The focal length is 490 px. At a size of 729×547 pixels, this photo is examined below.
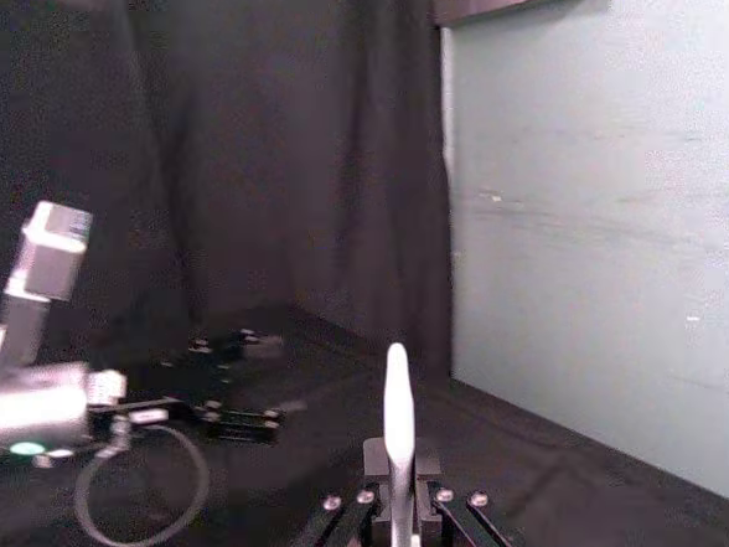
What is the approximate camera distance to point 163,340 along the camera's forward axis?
0.782 meters

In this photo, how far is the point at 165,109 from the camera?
2.416 ft

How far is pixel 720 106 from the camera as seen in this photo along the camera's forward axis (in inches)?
23.19

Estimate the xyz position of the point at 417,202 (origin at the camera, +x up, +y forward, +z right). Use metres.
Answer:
(0.133, 0.917, 0.099)

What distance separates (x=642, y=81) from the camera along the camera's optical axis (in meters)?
0.647

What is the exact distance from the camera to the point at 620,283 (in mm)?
729

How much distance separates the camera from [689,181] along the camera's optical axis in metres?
0.631

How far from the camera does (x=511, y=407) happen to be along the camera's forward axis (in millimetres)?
535

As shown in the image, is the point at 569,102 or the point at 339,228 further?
the point at 339,228

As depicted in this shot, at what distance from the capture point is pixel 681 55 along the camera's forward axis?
1.994 ft

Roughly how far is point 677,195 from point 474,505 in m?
0.672

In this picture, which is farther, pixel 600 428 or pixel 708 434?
pixel 600 428

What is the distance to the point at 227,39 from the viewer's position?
750 millimetres

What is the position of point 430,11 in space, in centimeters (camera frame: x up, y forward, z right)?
(45.1, 83.3, 11.4)

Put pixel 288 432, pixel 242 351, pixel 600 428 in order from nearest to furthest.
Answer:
pixel 242 351, pixel 288 432, pixel 600 428

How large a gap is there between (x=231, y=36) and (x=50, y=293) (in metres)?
0.606

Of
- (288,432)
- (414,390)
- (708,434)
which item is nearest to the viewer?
(288,432)

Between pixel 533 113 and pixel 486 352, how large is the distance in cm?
45.0

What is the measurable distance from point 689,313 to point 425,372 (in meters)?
0.378

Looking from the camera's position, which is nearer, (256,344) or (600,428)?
(256,344)

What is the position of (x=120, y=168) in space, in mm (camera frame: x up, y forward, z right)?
(157, 724, -363)

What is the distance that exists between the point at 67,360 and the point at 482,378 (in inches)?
28.76

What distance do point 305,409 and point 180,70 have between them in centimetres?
53.7
